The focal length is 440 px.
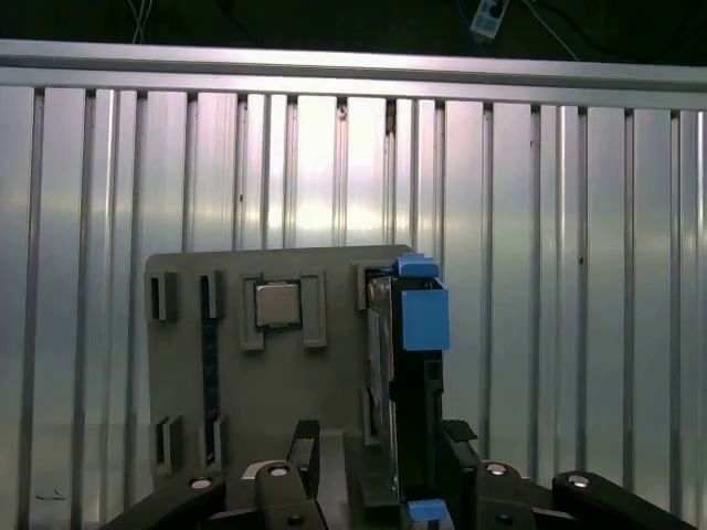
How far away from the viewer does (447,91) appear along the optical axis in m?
0.358

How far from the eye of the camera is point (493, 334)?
0.354m

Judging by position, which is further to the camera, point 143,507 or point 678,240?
point 678,240

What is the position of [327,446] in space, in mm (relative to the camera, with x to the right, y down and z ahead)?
(-18, 136, 336)

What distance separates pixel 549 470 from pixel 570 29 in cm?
130.4

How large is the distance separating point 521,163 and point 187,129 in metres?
0.274

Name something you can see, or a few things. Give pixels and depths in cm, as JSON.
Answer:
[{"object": "blue bracket", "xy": [425, 318], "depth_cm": 19.0}]

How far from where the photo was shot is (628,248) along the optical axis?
14.35 inches

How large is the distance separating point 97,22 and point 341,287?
1267 mm

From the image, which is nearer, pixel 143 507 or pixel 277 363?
pixel 143 507

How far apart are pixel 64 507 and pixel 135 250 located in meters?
0.206

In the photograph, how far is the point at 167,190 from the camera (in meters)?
0.347

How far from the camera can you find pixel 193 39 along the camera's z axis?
1.172 metres

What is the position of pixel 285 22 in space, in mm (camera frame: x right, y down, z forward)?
(-177, -672, 1180)

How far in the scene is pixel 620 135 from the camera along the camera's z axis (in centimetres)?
36.4

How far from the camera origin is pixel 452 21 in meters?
1.202

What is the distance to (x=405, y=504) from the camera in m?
0.188
